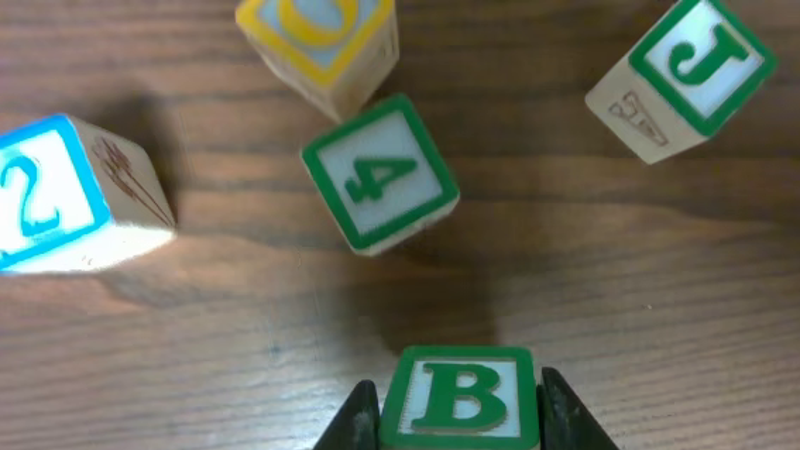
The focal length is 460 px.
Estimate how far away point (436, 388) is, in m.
0.094
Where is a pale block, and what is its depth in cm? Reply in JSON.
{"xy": [83, 209], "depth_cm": 10.8}
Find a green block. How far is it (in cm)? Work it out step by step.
Location: (381, 175)
Opposite edges: (350, 120), (413, 232)
Size in pixels = sqrt((413 - 350)^2 + (232 - 120)^2) = 129 px
Physical size: about 3.1 cm
Depth = focal length * physical size / size in pixels = 460 * 3.1 / 129 = 11.1 cm
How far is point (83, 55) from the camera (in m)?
0.139
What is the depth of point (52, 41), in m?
0.138
